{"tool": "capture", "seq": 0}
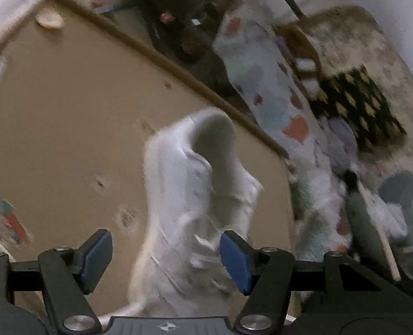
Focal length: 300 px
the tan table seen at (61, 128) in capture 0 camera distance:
9.8 inches
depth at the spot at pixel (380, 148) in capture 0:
46.6 inches
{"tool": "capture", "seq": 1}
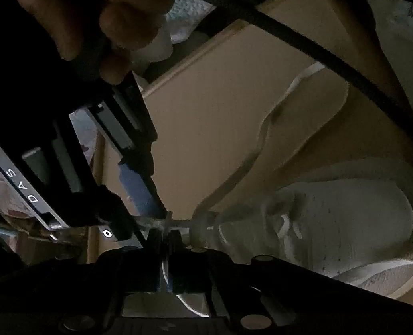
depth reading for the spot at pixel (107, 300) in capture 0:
8.2 inches
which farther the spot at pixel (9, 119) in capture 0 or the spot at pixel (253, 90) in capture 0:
the spot at pixel (253, 90) in capture 0
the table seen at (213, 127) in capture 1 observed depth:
13.5 inches
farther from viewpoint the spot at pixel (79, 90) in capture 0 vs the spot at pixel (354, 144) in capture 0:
the spot at pixel (354, 144) in capture 0
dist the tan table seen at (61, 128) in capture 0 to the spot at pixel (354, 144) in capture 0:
45.9 inches
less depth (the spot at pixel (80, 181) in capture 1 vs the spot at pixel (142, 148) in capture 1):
the spot at pixel (80, 181) in capture 1
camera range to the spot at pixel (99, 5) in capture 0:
43.2 inches
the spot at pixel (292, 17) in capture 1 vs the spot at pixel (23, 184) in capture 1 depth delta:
7.2 inches
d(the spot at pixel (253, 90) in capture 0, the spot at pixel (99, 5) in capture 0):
29.2 inches
